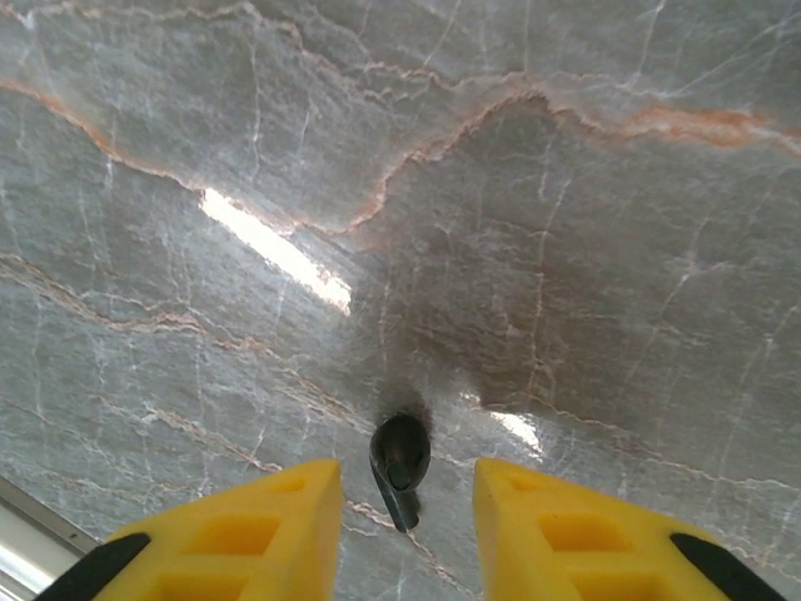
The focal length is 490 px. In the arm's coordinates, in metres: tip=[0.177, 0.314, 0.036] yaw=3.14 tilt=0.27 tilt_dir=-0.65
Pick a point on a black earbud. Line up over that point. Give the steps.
Black earbud: pixel (398, 445)
Spot straight below the gripper: (416, 453)
Error right in the picture: about -0.004 m
Error up in the picture: about 0.001 m
Picture right, in the arm's axes = (cos(yaw), sin(yaw)) = (cos(3.14), sin(3.14)) = (-1.000, 0.002)
Picture up, in the arm's axes = (-sin(yaw), cos(yaw)) = (-0.002, -1.000)
Move = error right * picture right + error up * picture up = -0.004 * (-1.000, 0.002) + 0.001 * (-0.002, -1.000) = (0.004, -0.001) m
Target = tip + move = (0.177, 0.314) + (0.004, -0.001) = (0.181, 0.313) m
Length of the move = sqrt(0.004^2 + (-0.001)^2) = 0.004 m
Lined up before moving (within 0.02 m)? 0.004 < 0.02, so yes
